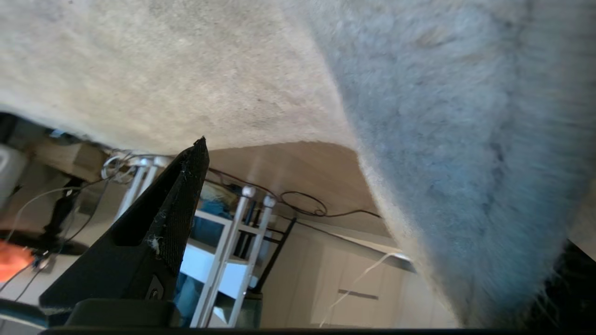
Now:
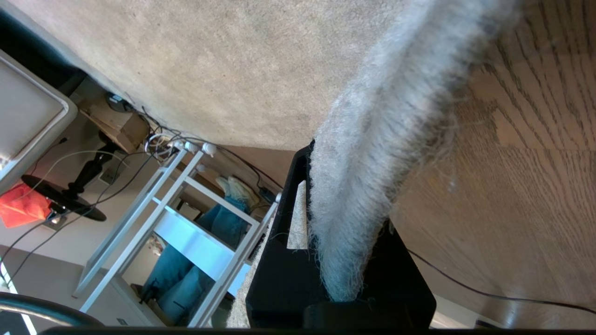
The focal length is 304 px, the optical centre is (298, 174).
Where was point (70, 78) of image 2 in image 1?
[2, 124]
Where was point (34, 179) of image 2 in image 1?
[3, 232]
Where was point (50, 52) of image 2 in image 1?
out of view
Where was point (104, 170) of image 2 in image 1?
[78, 204]
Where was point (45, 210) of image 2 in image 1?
[28, 258]
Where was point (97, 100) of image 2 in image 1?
[40, 139]
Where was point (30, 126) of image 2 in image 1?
out of view
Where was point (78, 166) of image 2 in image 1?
[49, 207]
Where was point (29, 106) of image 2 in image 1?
out of view
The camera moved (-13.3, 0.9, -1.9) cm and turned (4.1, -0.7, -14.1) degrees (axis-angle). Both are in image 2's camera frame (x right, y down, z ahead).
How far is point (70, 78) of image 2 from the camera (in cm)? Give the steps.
Match in image 1: (2, 124)
Lens distortion: small
Corrected for the turn = (2, 124) rotated by (-4.1, 0.7, 14.1) degrees = (32, 78)
Shift in x = 32 - 70 = -38 px
Pixels from centre = 32 - 298 = -266 px
Depth = (focal length * move right - pixels from centre * move ahead) / shift = (304 * (-13.3) - (-266) * (-1.9)) / (-38) = (-4043.2 - 505.4) / (-38) = -4548.6 / (-38) = 119.7 cm
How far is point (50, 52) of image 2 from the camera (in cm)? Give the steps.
Match in image 1: out of view, so can't triangulate
Depth: about 115.2 cm
